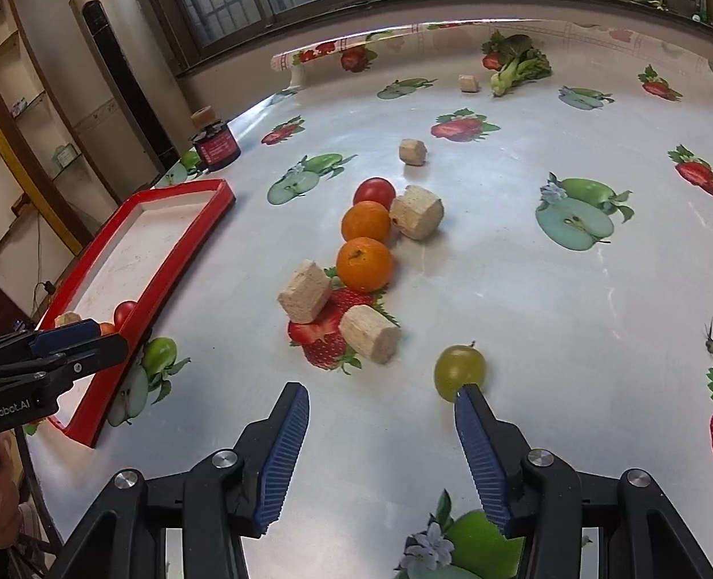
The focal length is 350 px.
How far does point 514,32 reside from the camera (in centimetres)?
41.1

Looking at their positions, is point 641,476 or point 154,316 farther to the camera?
point 154,316

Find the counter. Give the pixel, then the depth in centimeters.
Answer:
(571,307), 17.6 centimeters

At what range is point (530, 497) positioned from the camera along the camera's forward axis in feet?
0.207

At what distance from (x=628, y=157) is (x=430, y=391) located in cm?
29.2

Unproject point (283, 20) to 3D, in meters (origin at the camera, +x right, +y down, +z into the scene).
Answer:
(-0.384, -1.332, 1.343)

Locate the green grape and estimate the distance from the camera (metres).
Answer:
(459, 371), 0.153 metres

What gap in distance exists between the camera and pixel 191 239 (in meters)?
0.310

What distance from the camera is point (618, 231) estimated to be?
0.198 meters

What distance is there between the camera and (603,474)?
0.378ft

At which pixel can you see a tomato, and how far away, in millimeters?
(375,193), 254 millimeters

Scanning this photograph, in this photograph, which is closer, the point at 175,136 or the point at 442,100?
the point at 442,100

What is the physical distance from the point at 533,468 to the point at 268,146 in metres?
0.490

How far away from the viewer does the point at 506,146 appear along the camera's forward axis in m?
0.296

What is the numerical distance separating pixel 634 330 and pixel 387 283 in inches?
6.22

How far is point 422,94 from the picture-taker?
443 millimetres

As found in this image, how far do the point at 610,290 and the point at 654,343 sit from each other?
0.044 metres

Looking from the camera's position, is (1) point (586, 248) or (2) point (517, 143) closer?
(1) point (586, 248)

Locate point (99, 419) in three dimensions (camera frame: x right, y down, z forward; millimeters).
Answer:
(-212, 103, 217)

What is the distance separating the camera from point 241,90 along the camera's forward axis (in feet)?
5.465
